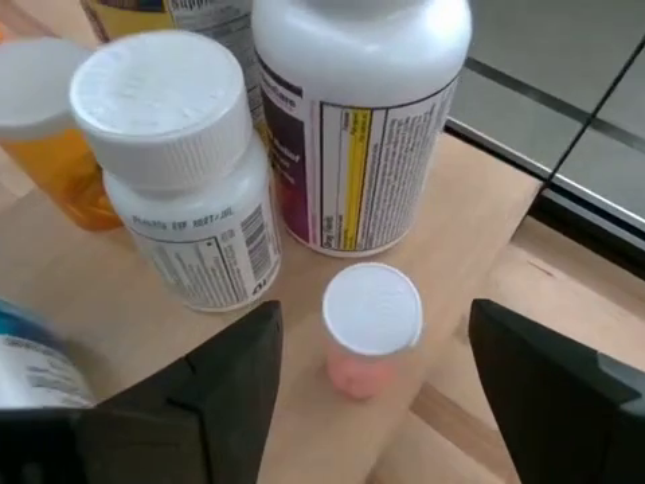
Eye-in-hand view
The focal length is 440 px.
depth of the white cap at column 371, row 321 Around 113 millimeters
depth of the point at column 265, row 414 Around 88 millimeters
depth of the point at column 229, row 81 Around 114 millimeters
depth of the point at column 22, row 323 Around 138 millimeters
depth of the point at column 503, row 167 Around 221 millimeters
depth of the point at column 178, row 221 Around 125 millimeters
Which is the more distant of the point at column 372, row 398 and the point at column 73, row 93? The point at column 372, row 398
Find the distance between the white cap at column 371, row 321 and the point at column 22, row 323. Around 108 millimeters
